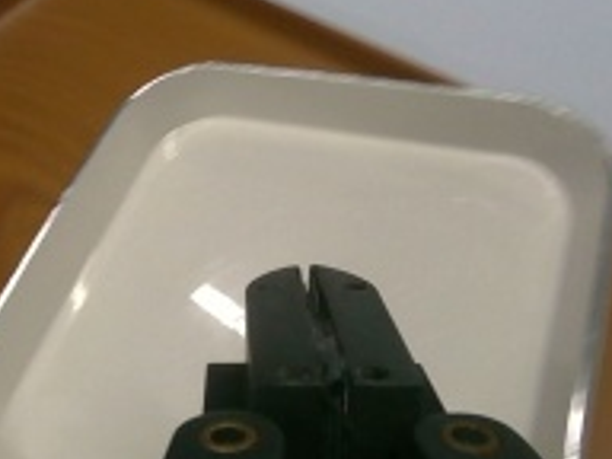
- Depth reading at point (215, 1)? [mm]
- 283 millimetres
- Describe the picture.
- A black gripper is held over an empty white tray on a brown wooden surface.
- Of the two, point (87, 403) and the white dish at pixel (323, 205), which is closest to the camera?
- point (87, 403)
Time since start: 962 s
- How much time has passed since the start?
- 962 seconds
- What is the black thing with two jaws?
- A robot gripper.
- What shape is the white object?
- It is a rectangle with rounded corners.
- what is distance of point (578, 282) to the camera
[mm]
- 187 millimetres
- Please report the distance between the lens and point (288, 90). [mm]
- 244 millimetres
